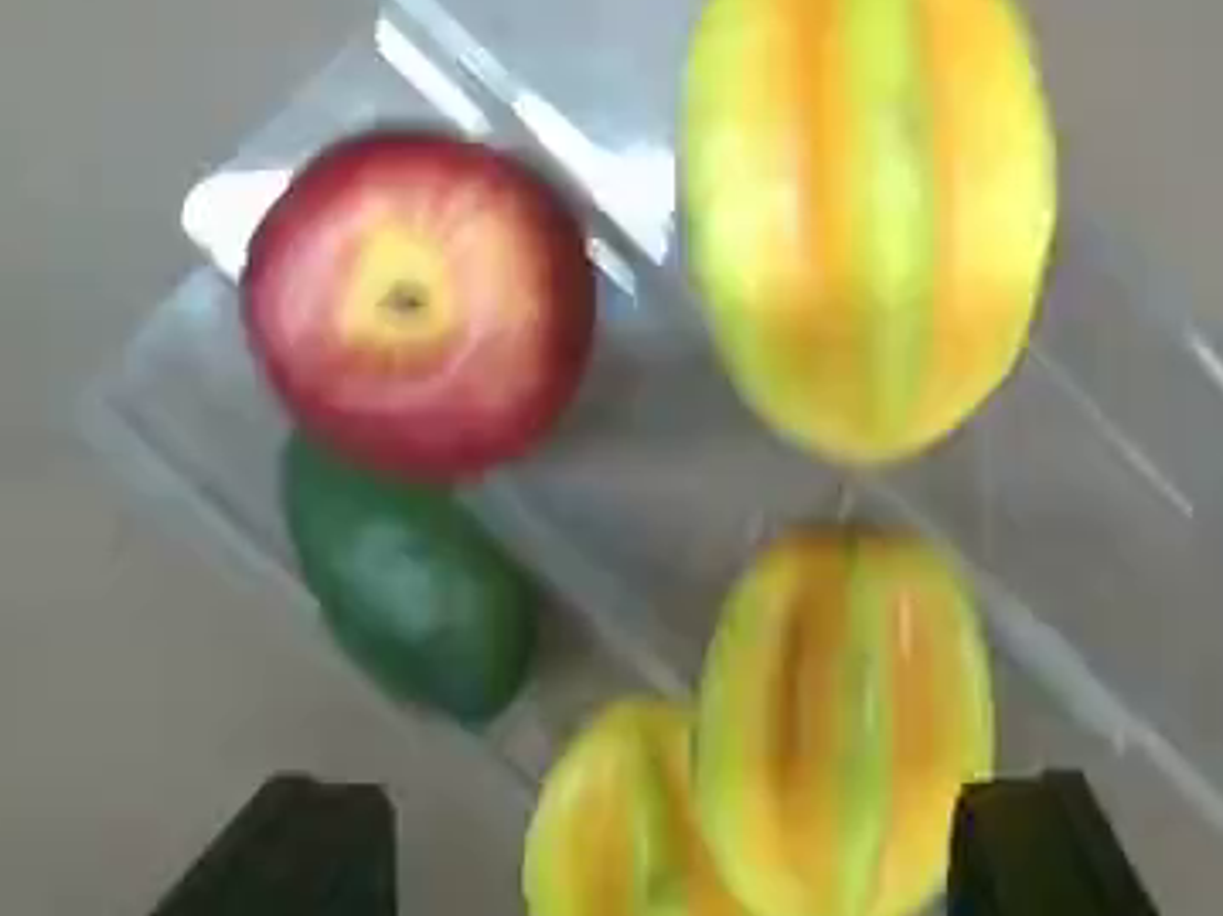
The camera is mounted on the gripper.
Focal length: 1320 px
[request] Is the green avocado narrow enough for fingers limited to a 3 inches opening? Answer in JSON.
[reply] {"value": true}
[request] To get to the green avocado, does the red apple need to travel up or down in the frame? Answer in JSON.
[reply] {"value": "down"}
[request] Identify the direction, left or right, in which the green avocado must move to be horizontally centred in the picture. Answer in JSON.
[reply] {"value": "right"}
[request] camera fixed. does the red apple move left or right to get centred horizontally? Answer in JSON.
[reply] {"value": "right"}
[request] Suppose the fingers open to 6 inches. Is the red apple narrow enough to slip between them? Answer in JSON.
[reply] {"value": true}
